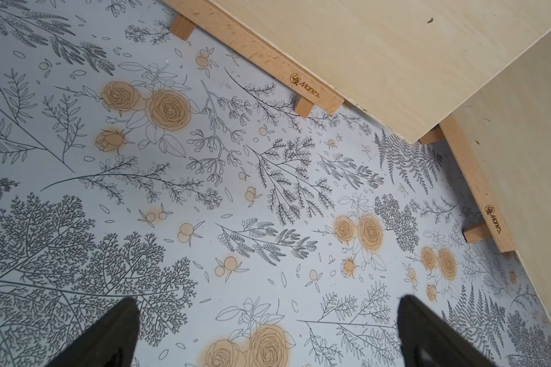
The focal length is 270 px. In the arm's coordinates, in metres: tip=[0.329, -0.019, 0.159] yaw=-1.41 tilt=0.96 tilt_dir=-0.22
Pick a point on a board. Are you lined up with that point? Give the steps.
Board: at (404, 9)
Going straight down, the gripper lands at: (182, 290)
Error right in the image ≈ 0.138 m
Error up in the image ≈ 0.212 m
Image right, in the arm's axes = (cos(yaw), sin(yaw)) = (cos(-1.41), sin(-1.41)) = (0.160, -0.987)
Image up, in the arm's axes = (-sin(yaw), cos(yaw)) = (0.987, 0.160)
Move = error right * image right + error up * image up = 0.138 * (0.160, -0.987) + 0.212 * (0.987, 0.160) = (0.231, -0.102) m
Target = tip + move = (0.329, -0.019) + (0.231, -0.102) = (0.560, -0.121) m
Length of the move = sqrt(0.231^2 + (-0.102)^2) = 0.253 m
Lined up (within 0.02 m)? 0.253 >= 0.02, so no
